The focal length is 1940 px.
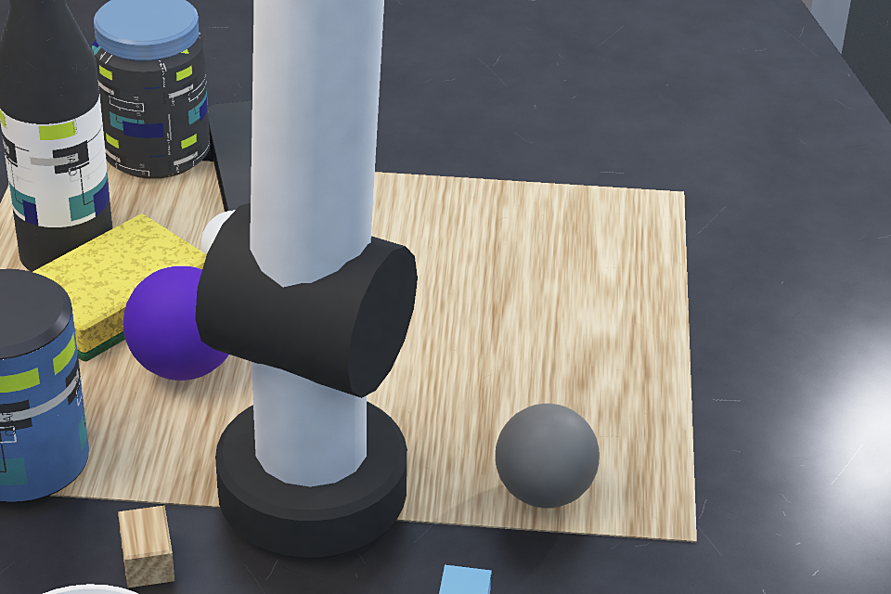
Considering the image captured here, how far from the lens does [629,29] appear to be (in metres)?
1.473

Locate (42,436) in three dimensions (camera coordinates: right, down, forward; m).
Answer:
(-0.214, 0.074, 1.029)

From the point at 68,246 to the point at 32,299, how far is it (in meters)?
0.181

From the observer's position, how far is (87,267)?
1.178 metres

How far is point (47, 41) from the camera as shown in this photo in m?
1.118

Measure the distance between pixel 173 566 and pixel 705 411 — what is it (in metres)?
0.327

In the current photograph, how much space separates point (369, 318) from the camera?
3.114 feet

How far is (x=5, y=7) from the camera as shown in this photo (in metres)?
1.474

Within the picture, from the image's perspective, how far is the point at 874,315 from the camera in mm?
1206

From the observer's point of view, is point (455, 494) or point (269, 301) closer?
point (269, 301)

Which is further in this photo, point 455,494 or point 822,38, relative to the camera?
point 822,38

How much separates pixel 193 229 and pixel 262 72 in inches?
14.78

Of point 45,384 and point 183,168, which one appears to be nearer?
point 45,384

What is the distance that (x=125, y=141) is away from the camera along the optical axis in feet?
4.192

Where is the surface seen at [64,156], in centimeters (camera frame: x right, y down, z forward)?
(-22.7, -8.4, 115.7)

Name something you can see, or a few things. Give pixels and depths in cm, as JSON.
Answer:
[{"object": "block", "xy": [146, 546], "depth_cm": 100.2}, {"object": "jar", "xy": [151, 86], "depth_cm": 124.8}]

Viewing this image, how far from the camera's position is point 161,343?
109.8cm

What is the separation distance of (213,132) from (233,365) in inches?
9.40
